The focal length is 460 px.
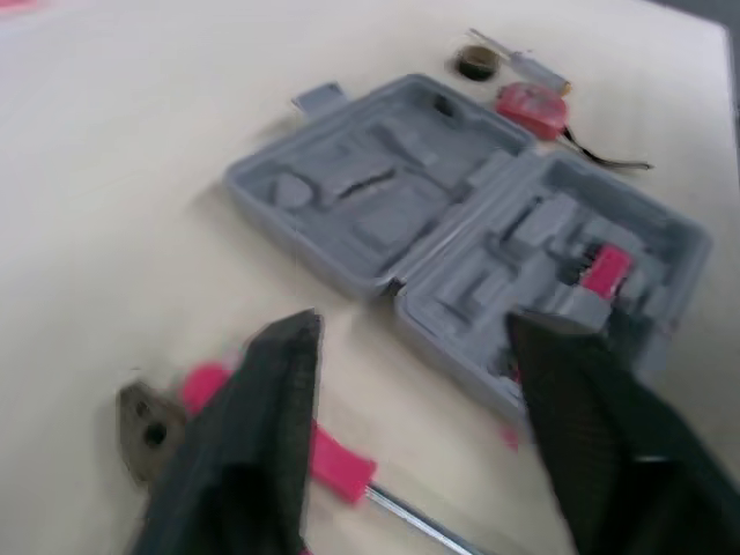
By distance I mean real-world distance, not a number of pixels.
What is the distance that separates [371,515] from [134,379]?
0.392ft

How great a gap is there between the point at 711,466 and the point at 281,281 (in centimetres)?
20.8

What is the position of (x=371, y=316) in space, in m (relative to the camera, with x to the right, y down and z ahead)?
(0.000, 0.020, 0.236)

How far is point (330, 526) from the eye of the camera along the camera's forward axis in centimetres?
17.6

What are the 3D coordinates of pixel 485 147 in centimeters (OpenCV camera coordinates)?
(8.0, -9.3, 32.3)

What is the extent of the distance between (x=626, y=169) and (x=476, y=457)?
25.8cm

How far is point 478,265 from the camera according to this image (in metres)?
0.25

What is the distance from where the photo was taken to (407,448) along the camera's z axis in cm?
19.8

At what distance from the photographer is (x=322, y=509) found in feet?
0.59

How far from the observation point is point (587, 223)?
28.1 centimetres

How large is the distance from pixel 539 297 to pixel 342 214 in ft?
0.39

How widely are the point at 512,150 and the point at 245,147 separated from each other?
0.620 feet

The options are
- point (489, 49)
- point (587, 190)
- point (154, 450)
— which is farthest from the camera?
point (489, 49)

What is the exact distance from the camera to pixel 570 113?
0.38 m

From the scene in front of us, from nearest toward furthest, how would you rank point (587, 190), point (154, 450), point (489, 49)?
point (154, 450) → point (587, 190) → point (489, 49)

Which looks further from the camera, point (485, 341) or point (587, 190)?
point (587, 190)

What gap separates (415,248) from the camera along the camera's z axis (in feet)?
0.82

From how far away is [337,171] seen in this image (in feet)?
0.95

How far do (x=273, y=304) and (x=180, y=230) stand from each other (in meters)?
0.07

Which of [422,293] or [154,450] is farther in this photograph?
[422,293]

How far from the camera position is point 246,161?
0.910ft

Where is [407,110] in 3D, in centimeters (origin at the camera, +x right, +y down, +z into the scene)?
(2.7, -12.6, 34.2)

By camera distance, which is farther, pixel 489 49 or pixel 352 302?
pixel 489 49
